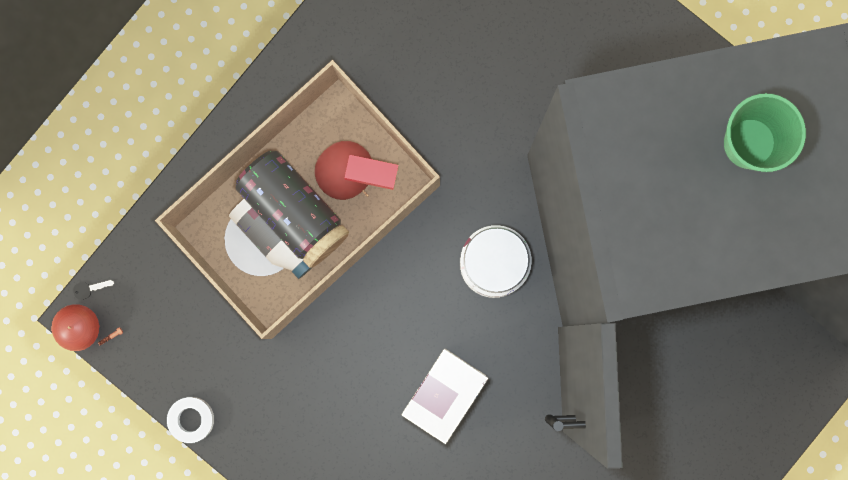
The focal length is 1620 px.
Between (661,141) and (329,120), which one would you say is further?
(329,120)

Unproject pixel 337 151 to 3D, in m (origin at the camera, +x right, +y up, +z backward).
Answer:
(-0.111, 0.113, -2.078)

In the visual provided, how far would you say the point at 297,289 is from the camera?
2.14 metres

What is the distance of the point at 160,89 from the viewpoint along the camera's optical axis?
2802mm

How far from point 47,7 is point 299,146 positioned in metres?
0.53

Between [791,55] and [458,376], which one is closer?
[791,55]

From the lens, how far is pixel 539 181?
79.78 inches

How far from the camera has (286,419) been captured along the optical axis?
2132 mm

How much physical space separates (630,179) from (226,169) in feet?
2.31

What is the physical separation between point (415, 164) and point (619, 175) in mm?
636

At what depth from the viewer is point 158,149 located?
9.173ft

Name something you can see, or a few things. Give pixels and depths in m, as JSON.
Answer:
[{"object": "jar", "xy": [291, 208], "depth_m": 2.027}]

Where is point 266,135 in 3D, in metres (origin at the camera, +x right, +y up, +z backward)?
(-0.204, 0.135, -2.099)

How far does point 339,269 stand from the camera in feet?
6.69

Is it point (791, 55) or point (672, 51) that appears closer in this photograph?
point (791, 55)

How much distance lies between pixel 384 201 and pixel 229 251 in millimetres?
215

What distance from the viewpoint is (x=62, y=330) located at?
6.853 feet

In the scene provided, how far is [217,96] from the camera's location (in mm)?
2800
